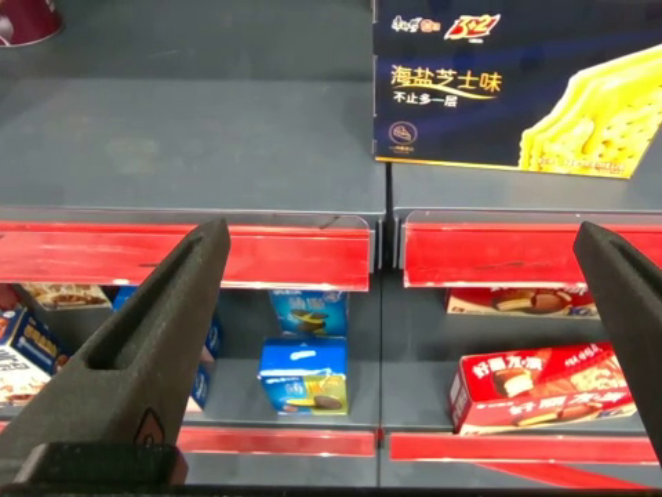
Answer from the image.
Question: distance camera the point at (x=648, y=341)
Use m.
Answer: Looks like 0.086 m.

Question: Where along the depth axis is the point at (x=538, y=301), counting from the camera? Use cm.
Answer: The depth is 63.2 cm.

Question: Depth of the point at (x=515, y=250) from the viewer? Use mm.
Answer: I'd estimate 251 mm.

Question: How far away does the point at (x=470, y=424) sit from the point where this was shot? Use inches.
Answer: Maybe 20.9 in.

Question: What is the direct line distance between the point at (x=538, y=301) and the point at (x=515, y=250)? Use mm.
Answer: ~435 mm

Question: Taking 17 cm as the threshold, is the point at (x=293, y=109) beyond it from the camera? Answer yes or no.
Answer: Yes.

